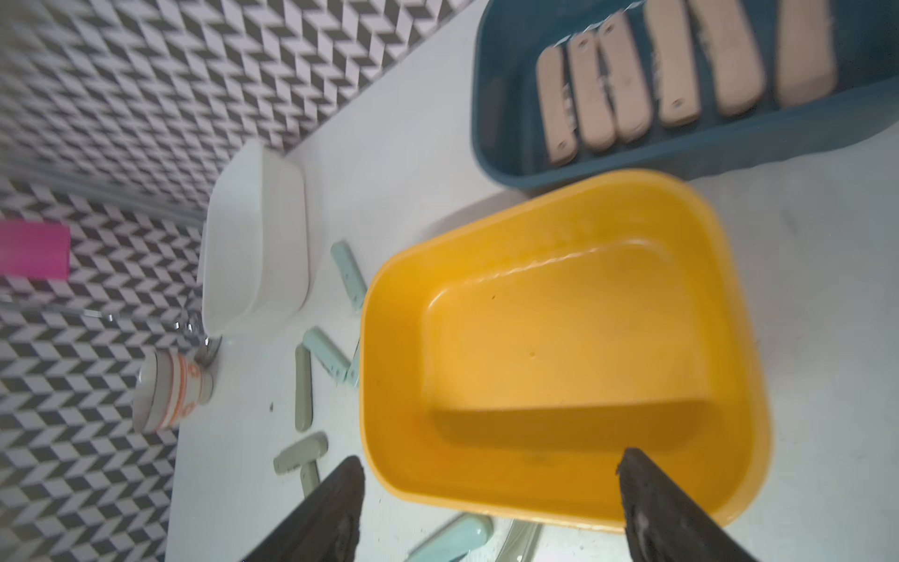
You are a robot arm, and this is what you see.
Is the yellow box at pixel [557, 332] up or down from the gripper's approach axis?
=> down
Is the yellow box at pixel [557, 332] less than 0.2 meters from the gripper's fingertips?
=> yes
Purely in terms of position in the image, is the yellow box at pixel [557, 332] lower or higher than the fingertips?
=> higher
